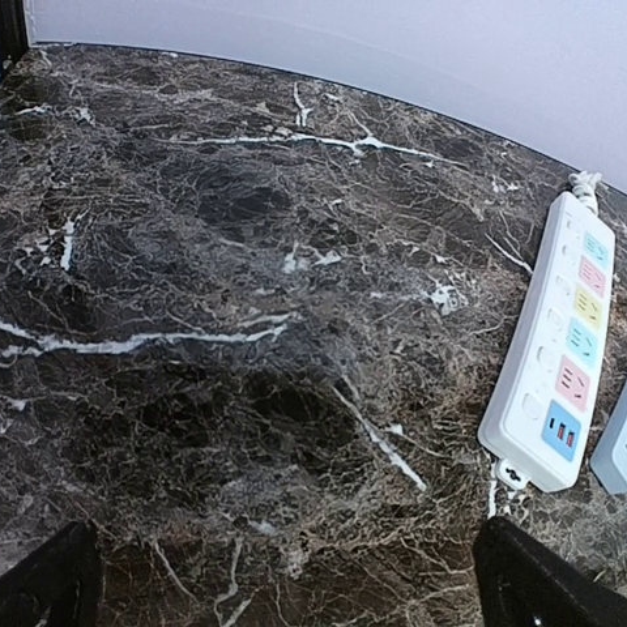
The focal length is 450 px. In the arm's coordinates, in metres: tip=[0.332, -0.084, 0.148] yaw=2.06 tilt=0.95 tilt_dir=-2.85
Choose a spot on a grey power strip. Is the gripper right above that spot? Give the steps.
Grey power strip: pixel (623, 451)
Spot straight below the gripper: (223, 546)
Offset right in the picture: about 0.294 m
Offset up in the picture: about 0.037 m
Picture right, in the arm's axes = (cos(yaw), sin(yaw)) = (cos(2.06), sin(2.06)) = (-0.470, 0.883)
Picture up, in the arm's axes = (-sin(yaw), cos(yaw)) = (-0.883, -0.470)
Move = offset right * picture right + offset up * picture up = 0.294 * (-0.470, 0.883) + 0.037 * (-0.883, -0.470) = (-0.171, 0.242) m
Goal = tip + move = (0.332, -0.084) + (-0.171, 0.242) = (0.161, 0.158) m
Length of the move = sqrt((-0.171)^2 + 0.242^2) = 0.296 m
Lined up (within 0.02 m)? 0.296 >= 0.02, so no
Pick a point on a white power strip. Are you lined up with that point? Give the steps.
White power strip: pixel (536, 421)
Spot straight below the gripper: (223, 546)
Offset right in the picture: about 0.193 m
Offset up in the picture: about 0.064 m
Picture right, in the arm's axes = (cos(yaw), sin(yaw)) = (cos(2.06), sin(2.06)) = (-0.470, 0.883)
Picture up, in the arm's axes = (-sin(yaw), cos(yaw)) = (-0.883, -0.470)
Move = offset right * picture right + offset up * picture up = 0.193 * (-0.470, 0.883) + 0.064 * (-0.883, -0.470) = (-0.147, 0.140) m
Goal = tip + move = (0.332, -0.084) + (-0.147, 0.140) = (0.185, 0.056) m
Length of the move = sqrt((-0.147)^2 + 0.140^2) = 0.203 m
Lined up (within 0.02 m)? 0.203 >= 0.02, so no
